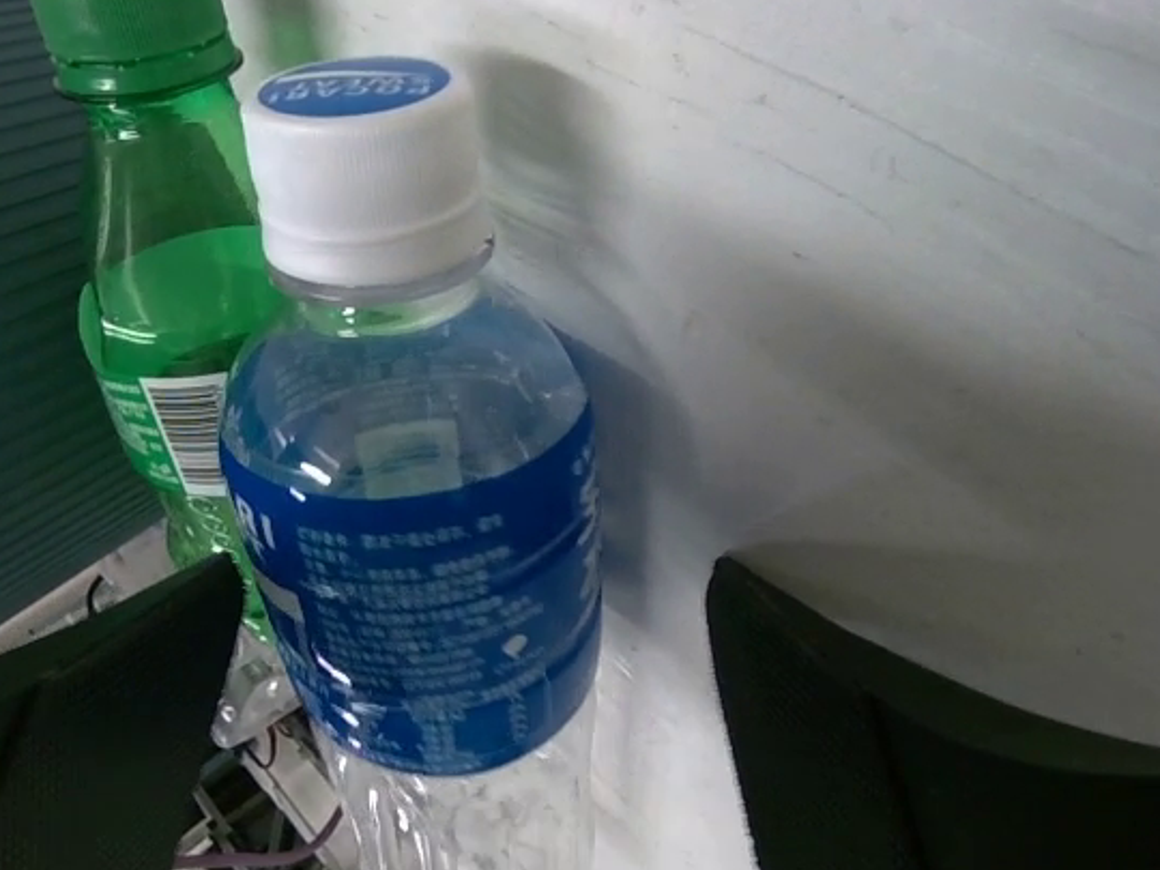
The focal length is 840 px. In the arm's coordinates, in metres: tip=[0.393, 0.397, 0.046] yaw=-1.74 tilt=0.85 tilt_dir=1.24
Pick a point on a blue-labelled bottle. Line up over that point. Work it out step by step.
Blue-labelled bottle: at (424, 566)
Spot straight below the gripper: (588, 488)
Gap right in the picture ≈ 0.015 m, after correcting for the viewing angle (in raw pixels, the point is left of the landing spot)
Gap up in the picture ≈ 0.029 m, after correcting for the viewing angle (in raw pixels, the point is below the landing spot)
Picture right, in the arm's axes = (cos(yaw), sin(yaw)) = (cos(-1.74), sin(-1.74)) = (-0.168, -0.986)
Picture up, in the arm's axes = (-sin(yaw), cos(yaw)) = (0.986, -0.168)
Move = gap right * picture right + gap up * picture up = 0.015 * (-0.168, -0.986) + 0.029 * (0.986, -0.168) = (0.026, -0.020) m
New position = tip + move = (0.393, 0.397) + (0.026, -0.020) = (0.419, 0.377) m
Distance to move = sqrt(0.026^2 + (-0.020)^2) = 0.033 m
Lined up before moving (within 0.02 m)? 0.033 >= 0.02, so no
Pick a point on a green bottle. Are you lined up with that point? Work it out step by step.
Green bottle: at (166, 308)
Spot straight below the gripper: (588, 488)
Gap right in the picture ≈ -0.058 m
Gap up in the picture ≈ 0.034 m
Picture right, in the arm's axes = (cos(yaw), sin(yaw)) = (cos(-1.74), sin(-1.74)) = (-0.168, -0.986)
Picture up, in the arm's axes = (-sin(yaw), cos(yaw)) = (0.986, -0.168)
Move = gap right * picture right + gap up * picture up = -0.058 * (-0.168, -0.986) + 0.034 * (0.986, -0.168) = (0.043, 0.051) m
New position = tip + move = (0.393, 0.397) + (0.043, 0.051) = (0.436, 0.448) m
Distance to move = sqrt(0.043^2 + 0.051^2) = 0.067 m
Lined up (within 0.02 m)? 0.067 >= 0.02, so no
